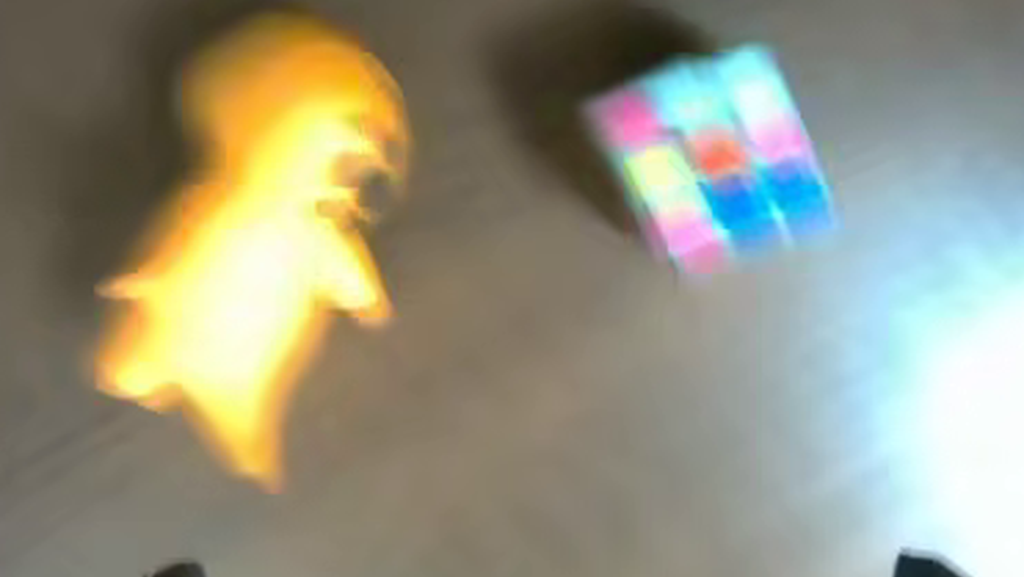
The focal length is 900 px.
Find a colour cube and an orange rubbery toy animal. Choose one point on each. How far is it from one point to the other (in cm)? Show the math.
Colour cube: at (696, 128), depth ≈ 27.9 cm
Orange rubbery toy animal: at (255, 260), depth ≈ 29.3 cm
Offset in the image plane ≈ 14.7 cm
Depth offset = 29.3 - 27.9 = 1.4 cm
Total distance = √(offset in the image plane² + depth offset²) = √(14.7² + 1.4²) = 14.8 cm
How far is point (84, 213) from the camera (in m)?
0.34
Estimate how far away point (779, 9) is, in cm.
32.9
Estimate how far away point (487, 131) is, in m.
0.34
